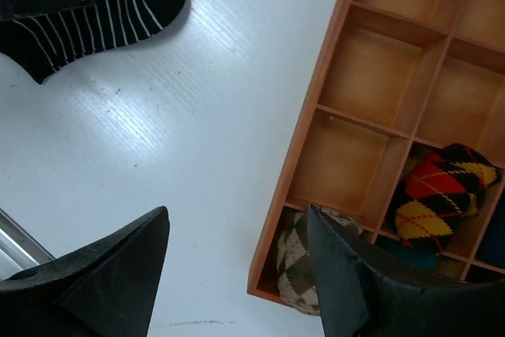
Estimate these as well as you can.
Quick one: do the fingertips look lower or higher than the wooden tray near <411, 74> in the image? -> lower
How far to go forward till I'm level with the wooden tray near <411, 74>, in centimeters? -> 18.4
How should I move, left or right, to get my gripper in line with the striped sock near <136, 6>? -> left
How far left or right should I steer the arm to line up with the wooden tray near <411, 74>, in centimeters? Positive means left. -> -15.5
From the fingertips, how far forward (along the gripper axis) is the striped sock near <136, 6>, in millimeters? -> 231
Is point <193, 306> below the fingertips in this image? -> yes
